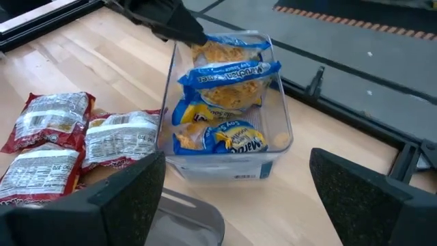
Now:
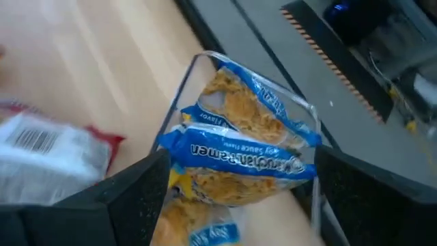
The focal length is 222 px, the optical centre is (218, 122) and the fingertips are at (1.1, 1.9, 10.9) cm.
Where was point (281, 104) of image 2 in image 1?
[238, 40]
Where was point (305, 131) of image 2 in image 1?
[257, 44]
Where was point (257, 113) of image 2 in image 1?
[224, 51]
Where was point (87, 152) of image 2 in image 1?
[146, 118]
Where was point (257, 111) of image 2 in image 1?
[223, 50]
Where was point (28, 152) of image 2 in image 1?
[119, 124]
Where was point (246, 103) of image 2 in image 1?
[215, 50]
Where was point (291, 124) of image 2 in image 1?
[248, 45]
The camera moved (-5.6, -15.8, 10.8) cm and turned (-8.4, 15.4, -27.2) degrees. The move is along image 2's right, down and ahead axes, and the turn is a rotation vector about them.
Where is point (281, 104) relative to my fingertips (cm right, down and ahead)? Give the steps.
Same point in image 1: (238, 40)
Lens distortion: small
With the camera's turn undone = (238, 40) rotated by (8.4, -15.4, 27.2) degrees = (225, 8)
Disparity in y = 8 - 104 = -96 px
Pixels from centre = 8 - 122 = -114 px
Depth = (focal length * move down - pixels from centre * move ahead) / disparity = (222 * (-15.8) - (-114) * 10.8) / (-96) = (-3507.6 - (-1231.2)) / (-96) = -2276.4 / (-96) = 23.7 cm
Right of the camera = (x - centre x) * depth / focal length = (281 - 218) * 23.7 / 222 = 6.7 cm
Down from the camera = (y - centre y) * depth / focal length = (104 - 122) * 23.7 / 222 = -1.9 cm
From the fingertips = (right, down, depth) - fingertips = (6.7, -1.9, 23.7) - (1.1, 1.9, 10.9) = (5.6, -3.8, 12.8) cm
Between the fingers? no
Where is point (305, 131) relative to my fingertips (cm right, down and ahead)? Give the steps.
Same point in image 1: (257, 44)
Lens distortion: small
With the camera's turn undone = (257, 44) rotated by (8.4, -15.4, 27.2) degrees = (239, 23)
Disparity in y = 23 - 131 = -108 px
Pixels from centre = 23 - 122 = -99 px
Depth = (focal length * move down - pixels from centre * move ahead) / disparity = (222 * (-15.8) - (-99) * 10.8) / (-108) = (-3507.6 - (-1069.2)) / (-108) = -2438.4 / (-108) = 22.6 cm
Right of the camera = (x - centre x) * depth / focal length = (305 - 218) * 22.6 / 222 = 8.9 cm
Down from the camera = (y - centre y) * depth / focal length = (131 - 122) * 22.6 / 222 = 0.9 cm
From the fingertips = (right, down, depth) - fingertips = (8.9, 0.9, 22.6) - (1.1, 1.9, 10.9) = (7.8, -1.0, 11.7) cm
Between the fingers? no
